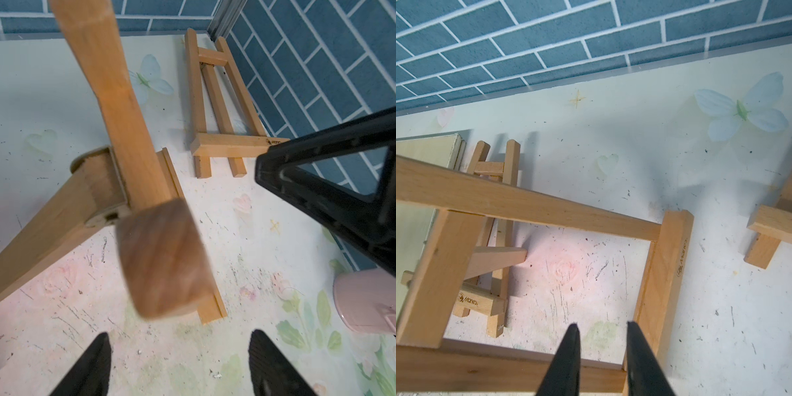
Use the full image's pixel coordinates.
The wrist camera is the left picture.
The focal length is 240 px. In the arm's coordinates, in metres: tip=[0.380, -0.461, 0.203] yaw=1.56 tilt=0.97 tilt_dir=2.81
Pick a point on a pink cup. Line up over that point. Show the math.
Pink cup: pixel (379, 307)
Spot straight below the gripper: (108, 323)
Gap right in the image ~ 0.383 m
Gap up in the image ~ 0.016 m
Image right, in the arm's axes = (cos(yaw), sin(yaw)) = (cos(1.56), sin(1.56)) = (0.011, 1.000)
Image up, in the arm's axes = (-sin(yaw), cos(yaw)) = (-1.000, 0.011)
Move = gap right * image right + gap up * image up = 0.383 * (0.011, 1.000) + 0.016 * (-1.000, 0.011) = (-0.012, 0.383) m
Target = tip + move = (0.380, -0.461) + (-0.012, 0.383) = (0.368, -0.078) m
Distance to move = sqrt((-0.012)**2 + 0.383**2) = 0.383 m
Already lined up (within 0.02 m)? 0.383 >= 0.02, so no
